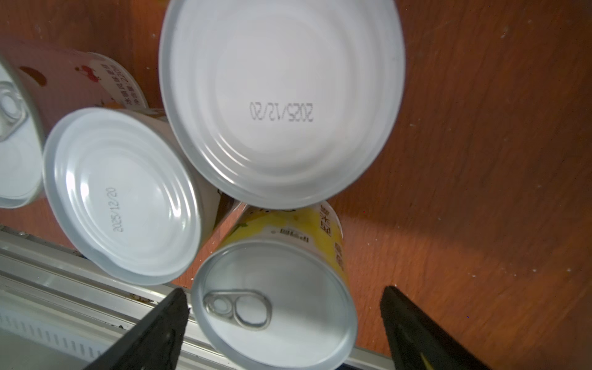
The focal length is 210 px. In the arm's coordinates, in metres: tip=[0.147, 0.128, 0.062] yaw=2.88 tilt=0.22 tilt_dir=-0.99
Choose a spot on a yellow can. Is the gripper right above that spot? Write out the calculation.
Yellow can: pixel (275, 307)
Spot straight below the gripper: (281, 299)
Error right in the image ≈ -0.002 m
Error up in the image ≈ -0.001 m
Image right, in the arm's axes = (cos(yaw), sin(yaw)) = (cos(2.88), sin(2.88)) = (-0.966, 0.259)
Image up, in the arm's axes = (-sin(yaw), cos(yaw)) = (-0.259, -0.966)
Move = error right × image right + error up × image up = -0.002 × (-0.966, 0.259) + (-0.001) × (-0.259, -0.966) = (0.002, 0.000) m
Target = tip + move = (0.147, 0.128) + (0.002, 0.000) = (0.149, 0.128) m
Length of the move = √(0.002² + 0.000²) = 0.002 m
Lined up (within 0.02 m)? 0.002 < 0.02, so yes
